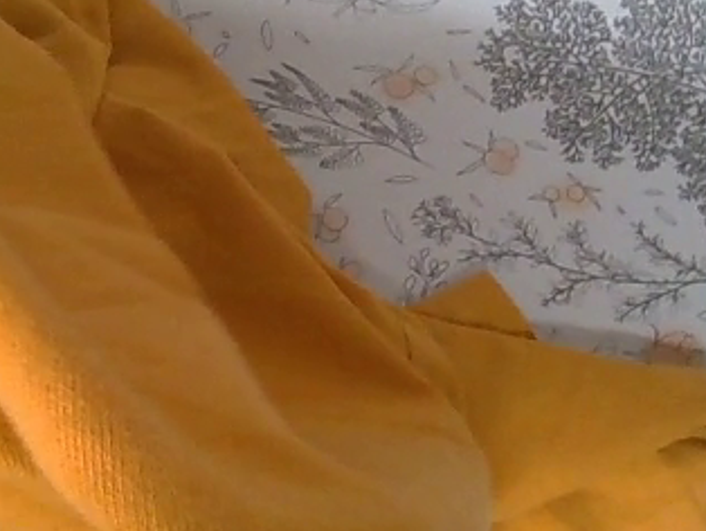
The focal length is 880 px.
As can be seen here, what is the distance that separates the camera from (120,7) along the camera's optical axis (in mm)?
325

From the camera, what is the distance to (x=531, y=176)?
33.8 cm

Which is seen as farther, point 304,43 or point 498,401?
point 304,43

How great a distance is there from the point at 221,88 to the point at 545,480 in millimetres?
175

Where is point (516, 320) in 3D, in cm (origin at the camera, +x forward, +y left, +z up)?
(31.5, -5.5, -1.9)

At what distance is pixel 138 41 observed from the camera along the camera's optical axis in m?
0.321

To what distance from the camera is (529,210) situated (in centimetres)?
33.5

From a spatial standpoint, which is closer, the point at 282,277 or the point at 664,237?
the point at 282,277

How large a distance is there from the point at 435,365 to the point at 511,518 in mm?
53

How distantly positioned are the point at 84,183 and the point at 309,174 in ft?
0.383

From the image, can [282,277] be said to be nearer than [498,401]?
Yes

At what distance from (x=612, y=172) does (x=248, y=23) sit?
150mm

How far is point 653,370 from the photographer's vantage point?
0.305 meters

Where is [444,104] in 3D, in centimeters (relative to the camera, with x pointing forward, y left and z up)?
(34.3, -3.4, 6.2)

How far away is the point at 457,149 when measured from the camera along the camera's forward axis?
1.110ft

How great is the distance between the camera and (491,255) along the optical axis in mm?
329

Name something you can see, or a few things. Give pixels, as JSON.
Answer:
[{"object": "t-shirt", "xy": [77, 304]}]

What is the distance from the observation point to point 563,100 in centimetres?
34.7
